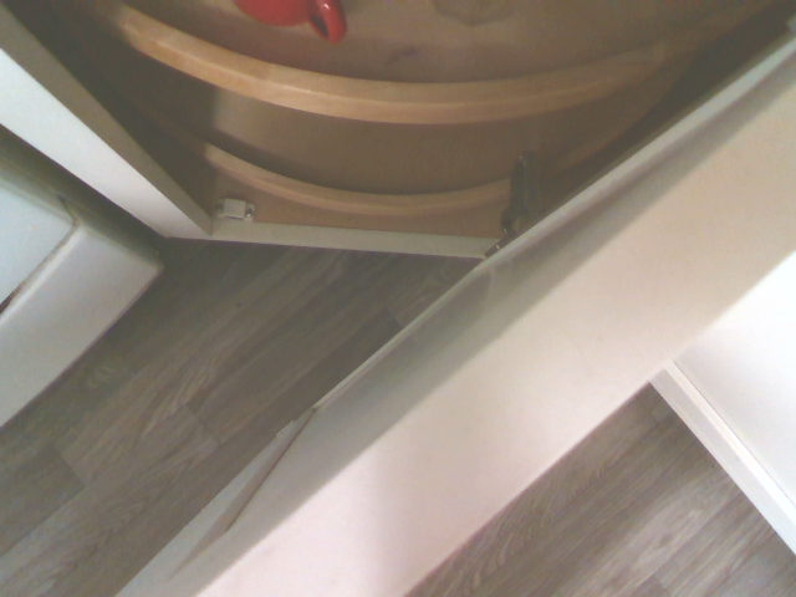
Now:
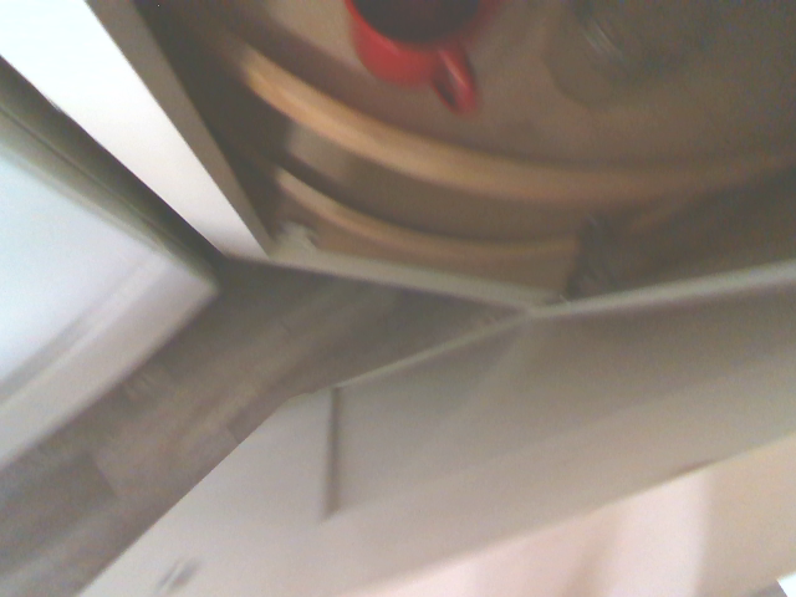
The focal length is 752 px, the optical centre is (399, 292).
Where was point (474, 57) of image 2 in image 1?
out of view
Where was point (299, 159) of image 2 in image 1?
[224, 131]
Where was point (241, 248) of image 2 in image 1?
[173, 222]
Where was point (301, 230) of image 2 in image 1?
[241, 206]
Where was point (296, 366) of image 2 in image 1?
[253, 342]
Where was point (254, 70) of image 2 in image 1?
[127, 24]
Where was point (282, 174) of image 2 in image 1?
[211, 149]
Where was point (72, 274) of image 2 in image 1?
out of view
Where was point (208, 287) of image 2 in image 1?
[151, 269]
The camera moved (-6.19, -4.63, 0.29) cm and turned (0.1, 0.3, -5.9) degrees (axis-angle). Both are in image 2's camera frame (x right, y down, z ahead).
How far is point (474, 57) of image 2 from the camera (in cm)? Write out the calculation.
In image 1: out of view, so can't triangulate
Depth by eye ≈ 48.5 cm
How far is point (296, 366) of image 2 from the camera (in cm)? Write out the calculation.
In image 1: (253, 342)
Lens distortion: small
Corrected for the turn = (253, 342) rotated by (-0.1, -0.3, 5.9) degrees = (244, 328)
Parallax in x = 244 − 296 = -52 px
Pixels from centre = 244 − 399 = -155 px
Depth = (focal length × move right − pixels from centre × move ahead) ÷ parallax = (752 × (-6.19) − (-155) × 0.29) ÷ (-52) = (-4654.88 − (-44.95)) ÷ (-52) = -4609.93 ÷ (-52) = 88.7 cm
